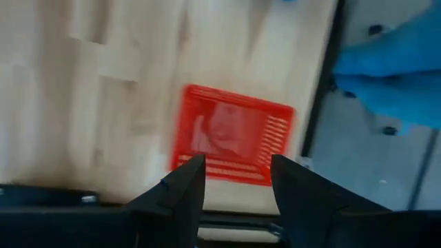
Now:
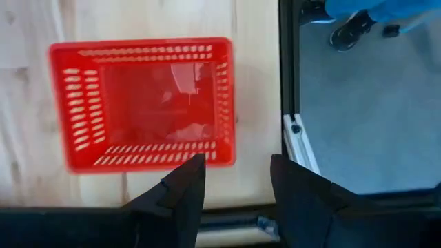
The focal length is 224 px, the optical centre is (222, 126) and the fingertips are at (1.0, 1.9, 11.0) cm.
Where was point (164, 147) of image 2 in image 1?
[221, 162]
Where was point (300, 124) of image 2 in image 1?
[310, 165]
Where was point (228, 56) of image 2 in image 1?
[290, 119]
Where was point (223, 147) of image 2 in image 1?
[265, 171]
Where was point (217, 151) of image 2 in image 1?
[259, 173]
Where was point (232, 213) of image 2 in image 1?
[254, 218]
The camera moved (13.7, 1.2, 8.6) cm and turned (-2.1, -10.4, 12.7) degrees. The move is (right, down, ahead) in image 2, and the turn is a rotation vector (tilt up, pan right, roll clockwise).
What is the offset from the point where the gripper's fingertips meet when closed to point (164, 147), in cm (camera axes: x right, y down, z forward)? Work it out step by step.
Match in image 1: (221, 162)
Lens distortion: small
Without the rotation = (221, 162) rotated by (2.1, 10.4, -12.7) degrees = (269, 149)
Parallax in x = 269 - 164 = 105 px
Pixels from centre = 269 - 222 = 47 px
Depth = (focal length * move right - pixels from centre * move ahead) / parallax = (224 * 13.7 - 47 * 8.6) / 105 = (3068.8 - 404.2) / 105 = 2664.6 / 105 = 25.4 cm
Right of the camera = (x - centre x) * depth / focal length = (164 - 222) * 25.4 / 224 = -6.6 cm
Down from the camera = (y - centre y) * depth / focal length = (147 - 126) * 25.4 / 224 = 2.4 cm
Offset = (right, down, depth) - fingertips = (-6.6, 2.4, 25.4) - (1.0, 1.9, 11.0) = (-7.6, 0.5, 14.4) cm
Would the fingertips close on that exact spot? no
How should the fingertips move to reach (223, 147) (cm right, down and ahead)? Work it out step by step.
Match in image 1: (265, 171)
Lens distortion: small
Without the rotation = (265, 171) rotated by (2.1, 10.4, -12.7) degrees = (317, 149)
Parallax in x = 317 - 223 = 94 px
Pixels from centre = 317 - 222 = 95 px
Depth = (focal length * move right - pixels from centre * move ahead) / parallax = (224 * 13.7 - 95 * 8.6) / 94 = (3068.8 - 817) / 94 = 2251.8 / 94 = 24.0 cm
Right of the camera = (x - centre x) * depth / focal length = (223 - 222) * 24.0 / 224 = 0.1 cm
Down from the camera = (y - centre y) * depth / focal length = (147 - 126) * 24.0 / 224 = 2.2 cm
Offset = (right, down, depth) - fingertips = (0.1, 2.2, 24.0) - (1.0, 1.9, 11.0) = (-0.9, 0.3, 13.0) cm
Would the fingertips close on that exact spot? no
